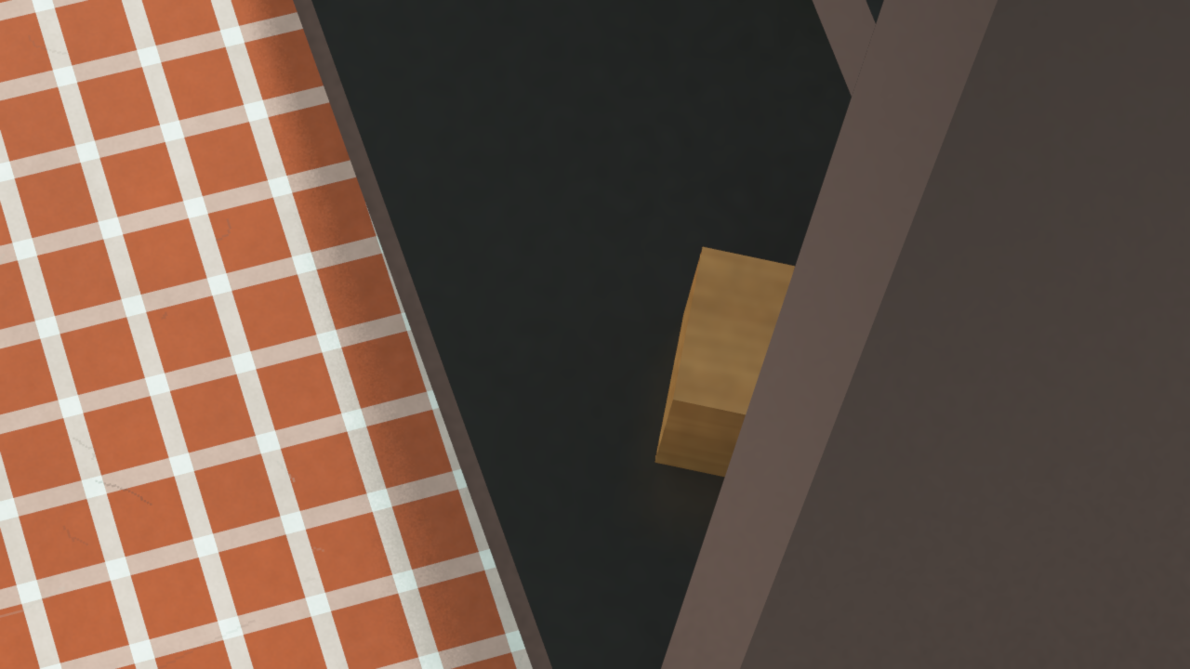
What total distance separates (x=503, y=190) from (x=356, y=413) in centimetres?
5.0

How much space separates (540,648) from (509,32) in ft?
0.400

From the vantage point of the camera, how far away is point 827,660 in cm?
63.3

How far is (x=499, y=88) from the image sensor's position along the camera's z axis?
31.84 inches

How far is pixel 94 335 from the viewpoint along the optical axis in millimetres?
801

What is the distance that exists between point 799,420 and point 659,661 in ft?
0.725

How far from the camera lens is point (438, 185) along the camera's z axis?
0.800 metres

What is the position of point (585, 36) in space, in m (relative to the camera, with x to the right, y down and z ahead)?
(-0.002, -0.057, 0.815)

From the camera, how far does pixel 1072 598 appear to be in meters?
0.649

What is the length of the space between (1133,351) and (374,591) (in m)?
0.264

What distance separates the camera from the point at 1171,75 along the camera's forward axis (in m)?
0.467

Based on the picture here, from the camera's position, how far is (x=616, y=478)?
2.558ft

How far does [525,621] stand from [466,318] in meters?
0.058

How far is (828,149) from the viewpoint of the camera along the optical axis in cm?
81.0

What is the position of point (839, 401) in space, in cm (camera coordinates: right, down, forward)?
(3.0, 0.8, 53.0)

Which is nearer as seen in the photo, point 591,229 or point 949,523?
point 949,523

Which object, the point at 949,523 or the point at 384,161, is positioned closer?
the point at 949,523

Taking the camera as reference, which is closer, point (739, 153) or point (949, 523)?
point (949, 523)

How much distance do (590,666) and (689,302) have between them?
0.068m

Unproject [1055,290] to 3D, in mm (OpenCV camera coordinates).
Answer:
(56, -5, 518)

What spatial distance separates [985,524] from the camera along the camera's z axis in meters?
0.597
